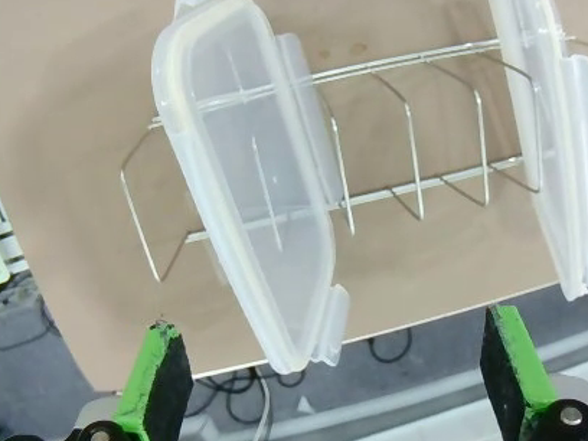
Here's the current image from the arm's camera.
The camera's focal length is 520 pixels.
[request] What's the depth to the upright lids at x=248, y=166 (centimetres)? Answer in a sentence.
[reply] Along the camera's viewing axis, the upright lids at x=248, y=166 is 25.0 centimetres out.
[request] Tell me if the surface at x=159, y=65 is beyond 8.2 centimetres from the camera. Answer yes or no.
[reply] yes
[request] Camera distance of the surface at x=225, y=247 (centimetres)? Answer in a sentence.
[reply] The camera sees the surface at x=225, y=247 at a depth of 20.7 centimetres.
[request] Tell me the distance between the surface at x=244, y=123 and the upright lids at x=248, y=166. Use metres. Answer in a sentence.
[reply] A straight line from the surface at x=244, y=123 to the upright lids at x=248, y=166 would be 0.022 metres long.
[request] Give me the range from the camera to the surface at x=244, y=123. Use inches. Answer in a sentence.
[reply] The surface at x=244, y=123 sits 10.0 inches from the camera.
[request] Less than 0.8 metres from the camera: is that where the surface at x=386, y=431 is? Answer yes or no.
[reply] no
